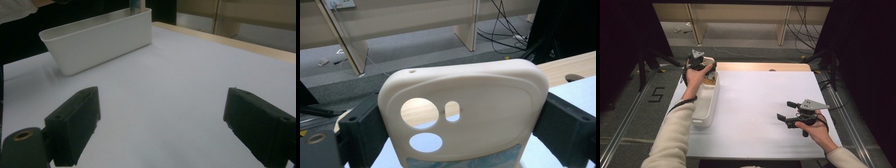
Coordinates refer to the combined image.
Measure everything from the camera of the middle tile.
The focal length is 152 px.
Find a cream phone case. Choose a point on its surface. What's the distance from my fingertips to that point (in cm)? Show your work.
Where the fingertips would meet: pixel (460, 94), depth ~ 11.4 cm
Cream phone case: pixel (474, 102), depth ~ 7.4 cm
Forward = object depth - fingertip depth = 7.4 - 11.4 = -4.0 cm
Right of the fingertips ~ 0.4 cm
Down from the fingertips ~ 0.1 cm
Distance = sqrt(forward**2 + right**2 + down**2) = sqrt((-4.0)**2 + 0.4**2 + 0.1**2) = 4.0 cm
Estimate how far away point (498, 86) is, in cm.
7.1
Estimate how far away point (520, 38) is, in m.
1.788
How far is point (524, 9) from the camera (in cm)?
156.1
